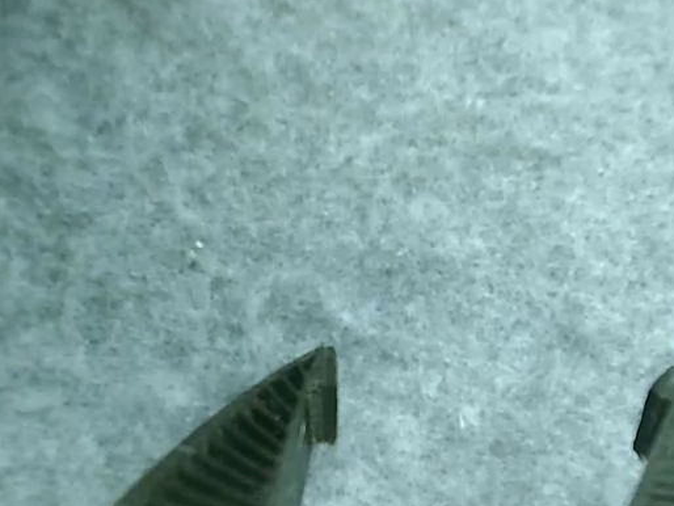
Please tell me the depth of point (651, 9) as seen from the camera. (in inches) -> about 5.1 inches
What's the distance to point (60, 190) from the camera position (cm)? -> about 12.7 centimetres
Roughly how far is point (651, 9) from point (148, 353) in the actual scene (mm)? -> about 133 millimetres
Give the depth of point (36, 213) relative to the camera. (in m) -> about 0.127 metres
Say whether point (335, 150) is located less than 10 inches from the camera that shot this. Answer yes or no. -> yes
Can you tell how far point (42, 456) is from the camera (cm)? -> about 12.6 centimetres
